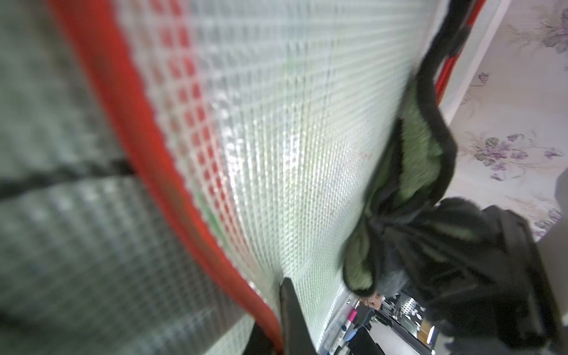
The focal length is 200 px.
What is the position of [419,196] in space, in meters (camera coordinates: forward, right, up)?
(0.151, 0.105, -0.015)

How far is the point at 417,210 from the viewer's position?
0.503 ft

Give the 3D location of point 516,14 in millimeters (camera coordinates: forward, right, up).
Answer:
(402, 478, 305)

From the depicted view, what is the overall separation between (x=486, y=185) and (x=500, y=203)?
0.06m

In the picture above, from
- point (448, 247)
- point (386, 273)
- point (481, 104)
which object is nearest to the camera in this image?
point (448, 247)

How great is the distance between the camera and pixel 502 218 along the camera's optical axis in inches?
6.00

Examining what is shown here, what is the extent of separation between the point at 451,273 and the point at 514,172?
1.865 feet

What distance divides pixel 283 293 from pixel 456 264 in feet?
0.47

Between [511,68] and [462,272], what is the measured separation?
0.55 meters

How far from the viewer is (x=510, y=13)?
0.41 metres

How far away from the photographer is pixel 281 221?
0.275 ft

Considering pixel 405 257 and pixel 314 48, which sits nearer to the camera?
pixel 314 48

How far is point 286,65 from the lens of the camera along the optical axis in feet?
0.15

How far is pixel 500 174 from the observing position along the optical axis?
0.51m

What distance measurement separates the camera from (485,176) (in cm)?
53.3

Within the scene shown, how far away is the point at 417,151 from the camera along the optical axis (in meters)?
0.14

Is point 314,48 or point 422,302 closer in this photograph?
point 314,48

